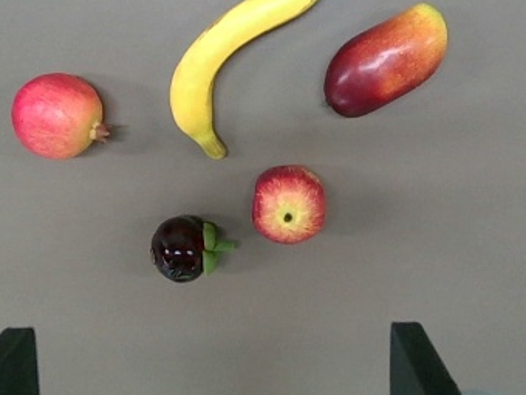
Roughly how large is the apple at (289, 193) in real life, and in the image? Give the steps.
True span ~ 7.0 cm
Endpoints: (289, 166), (289, 243)
Apparent span = 243 - 166 = 77 px
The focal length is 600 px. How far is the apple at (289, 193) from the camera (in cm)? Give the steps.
Distance = focal length * true span / apparent span = 600 * 7.0 / 77 = 54.5 cm
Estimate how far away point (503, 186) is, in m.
0.575
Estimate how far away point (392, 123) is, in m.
0.568
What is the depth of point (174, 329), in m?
0.631
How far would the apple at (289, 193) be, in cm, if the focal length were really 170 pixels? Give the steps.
Distance = focal length * true span / apparent span = 170 * 7.0 / 77 = 15.5 cm
